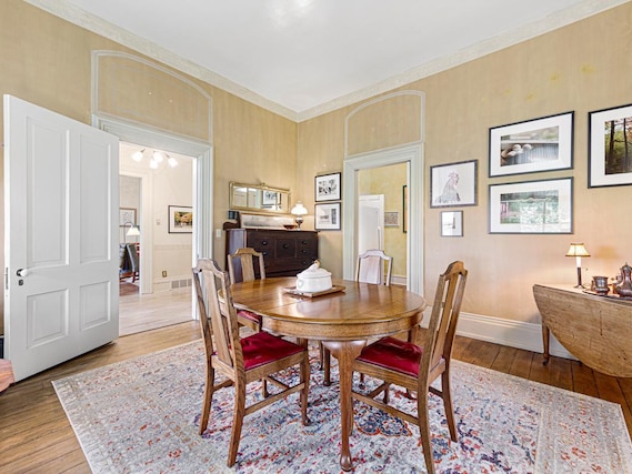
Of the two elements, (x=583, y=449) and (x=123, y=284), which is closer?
(x=583, y=449)

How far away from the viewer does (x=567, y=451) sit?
63.2 inches

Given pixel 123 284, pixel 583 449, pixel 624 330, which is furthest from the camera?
pixel 123 284

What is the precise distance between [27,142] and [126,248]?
4587 millimetres

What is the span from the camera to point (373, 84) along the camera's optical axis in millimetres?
4228

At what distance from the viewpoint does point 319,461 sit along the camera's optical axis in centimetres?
157

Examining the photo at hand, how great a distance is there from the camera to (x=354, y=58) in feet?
12.0

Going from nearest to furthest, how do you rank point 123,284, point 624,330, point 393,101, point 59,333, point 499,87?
point 624,330 < point 59,333 < point 499,87 < point 393,101 < point 123,284

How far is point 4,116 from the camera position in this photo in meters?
2.28

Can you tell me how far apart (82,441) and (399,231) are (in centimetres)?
587

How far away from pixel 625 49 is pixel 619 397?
9.12 ft

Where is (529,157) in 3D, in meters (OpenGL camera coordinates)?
(2.10, 0.79, -3.04)

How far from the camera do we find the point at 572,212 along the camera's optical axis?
2.79 metres

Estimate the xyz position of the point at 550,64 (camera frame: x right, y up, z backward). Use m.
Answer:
(2.24, 1.64, -2.94)

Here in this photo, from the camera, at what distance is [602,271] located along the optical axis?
8.71 feet

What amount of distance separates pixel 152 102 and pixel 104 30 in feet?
2.38

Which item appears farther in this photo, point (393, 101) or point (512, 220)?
point (393, 101)

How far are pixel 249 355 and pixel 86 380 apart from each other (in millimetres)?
1586

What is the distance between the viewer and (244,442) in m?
1.71

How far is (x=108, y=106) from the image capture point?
321 centimetres

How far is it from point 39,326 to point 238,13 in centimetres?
318

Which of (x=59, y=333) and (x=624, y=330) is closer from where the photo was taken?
(x=624, y=330)

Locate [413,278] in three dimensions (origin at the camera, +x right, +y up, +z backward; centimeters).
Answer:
(121, -51, -385)
